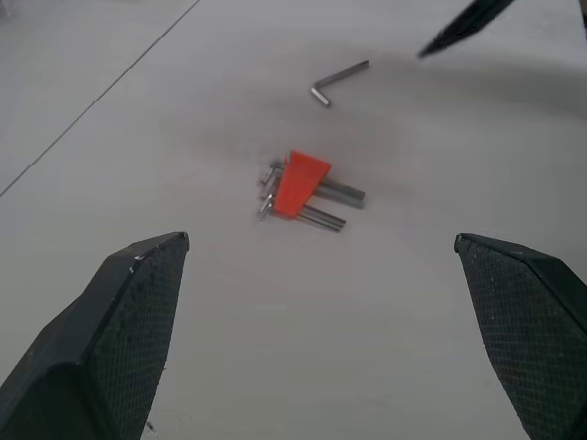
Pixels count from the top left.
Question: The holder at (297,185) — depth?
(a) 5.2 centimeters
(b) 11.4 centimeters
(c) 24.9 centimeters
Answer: (c)

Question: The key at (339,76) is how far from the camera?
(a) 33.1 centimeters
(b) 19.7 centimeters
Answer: (a)

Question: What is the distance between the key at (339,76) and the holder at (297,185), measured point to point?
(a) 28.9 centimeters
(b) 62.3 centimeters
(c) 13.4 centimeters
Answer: (c)

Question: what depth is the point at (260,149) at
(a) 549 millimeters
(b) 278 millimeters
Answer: (b)

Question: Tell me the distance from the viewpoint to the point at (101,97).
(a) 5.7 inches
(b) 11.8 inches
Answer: (b)

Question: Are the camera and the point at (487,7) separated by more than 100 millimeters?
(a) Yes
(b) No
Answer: (a)

